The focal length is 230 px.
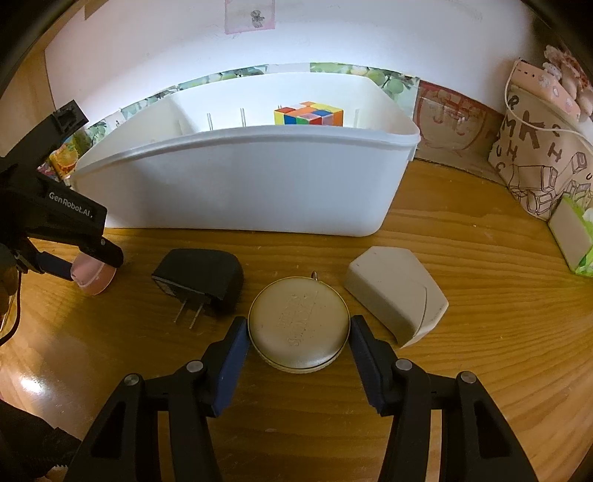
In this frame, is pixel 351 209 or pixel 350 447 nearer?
pixel 350 447

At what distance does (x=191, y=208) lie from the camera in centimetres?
15.3

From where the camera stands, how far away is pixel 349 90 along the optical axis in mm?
242

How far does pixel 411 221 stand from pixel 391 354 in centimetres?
13.4

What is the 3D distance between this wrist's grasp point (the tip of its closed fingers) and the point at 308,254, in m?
0.052

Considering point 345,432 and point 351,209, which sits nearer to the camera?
point 345,432

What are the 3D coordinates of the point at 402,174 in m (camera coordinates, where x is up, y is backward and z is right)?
(0.051, -0.116, 0.059)

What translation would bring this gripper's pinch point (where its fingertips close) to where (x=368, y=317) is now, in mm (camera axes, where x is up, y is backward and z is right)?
(3, -1, 40)

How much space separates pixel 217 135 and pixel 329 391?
147 mm

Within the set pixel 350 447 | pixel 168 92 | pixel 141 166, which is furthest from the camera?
pixel 168 92

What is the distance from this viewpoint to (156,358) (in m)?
0.116

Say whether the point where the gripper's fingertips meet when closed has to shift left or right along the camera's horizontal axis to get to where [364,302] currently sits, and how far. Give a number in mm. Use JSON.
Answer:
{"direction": "right", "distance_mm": 36}

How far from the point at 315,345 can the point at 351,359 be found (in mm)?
29

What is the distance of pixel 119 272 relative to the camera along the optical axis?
156mm

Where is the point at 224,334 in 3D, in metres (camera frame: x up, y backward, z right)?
(-0.043, -0.127, -0.045)

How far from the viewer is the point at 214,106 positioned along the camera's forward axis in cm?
27.7

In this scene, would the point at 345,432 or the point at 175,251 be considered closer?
the point at 345,432

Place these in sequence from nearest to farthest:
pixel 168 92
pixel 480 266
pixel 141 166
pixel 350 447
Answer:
pixel 350 447 < pixel 141 166 < pixel 480 266 < pixel 168 92

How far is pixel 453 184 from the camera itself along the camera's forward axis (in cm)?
21.5

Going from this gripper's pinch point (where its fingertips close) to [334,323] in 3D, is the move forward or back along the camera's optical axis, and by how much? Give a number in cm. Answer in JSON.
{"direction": "back", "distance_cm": 2.0}

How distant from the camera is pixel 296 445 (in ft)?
0.293

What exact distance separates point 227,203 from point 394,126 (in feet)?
0.426

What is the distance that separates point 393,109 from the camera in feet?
0.433

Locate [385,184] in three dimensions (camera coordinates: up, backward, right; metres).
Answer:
(0.044, -0.120, 0.049)

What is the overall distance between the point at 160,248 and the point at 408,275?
0.619ft

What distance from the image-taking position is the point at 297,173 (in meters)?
0.121

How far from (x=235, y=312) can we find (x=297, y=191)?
0.083 meters
